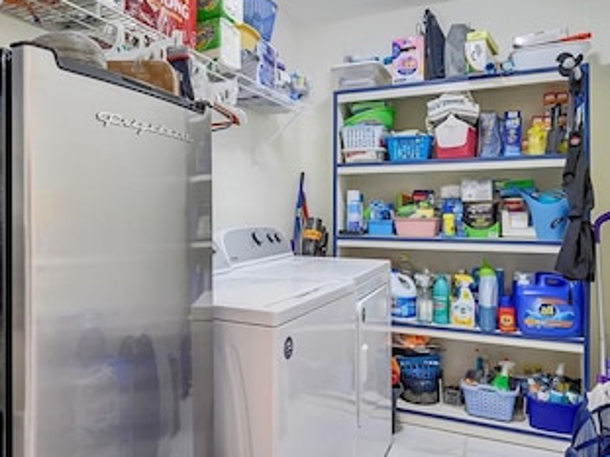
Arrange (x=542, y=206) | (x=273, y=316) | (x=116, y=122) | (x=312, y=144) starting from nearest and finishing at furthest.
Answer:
(x=116, y=122)
(x=273, y=316)
(x=542, y=206)
(x=312, y=144)

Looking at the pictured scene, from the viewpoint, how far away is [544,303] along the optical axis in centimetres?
293

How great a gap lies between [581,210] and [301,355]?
1936 mm

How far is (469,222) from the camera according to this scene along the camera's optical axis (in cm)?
308

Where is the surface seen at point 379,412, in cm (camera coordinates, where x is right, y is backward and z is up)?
(32, -243, -85)

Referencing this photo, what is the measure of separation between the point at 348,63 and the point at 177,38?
1.74 metres

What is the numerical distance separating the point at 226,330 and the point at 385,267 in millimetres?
1309

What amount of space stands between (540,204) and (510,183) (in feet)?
0.89

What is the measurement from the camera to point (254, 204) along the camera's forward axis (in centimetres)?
282

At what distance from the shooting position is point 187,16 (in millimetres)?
1655

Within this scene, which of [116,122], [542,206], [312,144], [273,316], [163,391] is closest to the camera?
[116,122]

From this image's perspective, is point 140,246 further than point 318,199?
No

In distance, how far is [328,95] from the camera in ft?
11.7

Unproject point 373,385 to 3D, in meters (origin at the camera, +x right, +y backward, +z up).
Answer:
(0.27, -2.27, -0.68)

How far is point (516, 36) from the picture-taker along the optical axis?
10.5ft

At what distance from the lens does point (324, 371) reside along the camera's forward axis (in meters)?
1.62

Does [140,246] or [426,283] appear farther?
[426,283]

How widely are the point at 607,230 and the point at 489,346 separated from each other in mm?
945

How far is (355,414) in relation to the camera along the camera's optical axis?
1967 millimetres

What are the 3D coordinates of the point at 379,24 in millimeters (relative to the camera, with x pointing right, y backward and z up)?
(484, -3423, 1419)

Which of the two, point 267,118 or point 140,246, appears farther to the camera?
point 267,118

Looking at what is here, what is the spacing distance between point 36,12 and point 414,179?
2.63 metres

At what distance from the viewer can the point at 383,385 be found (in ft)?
8.18
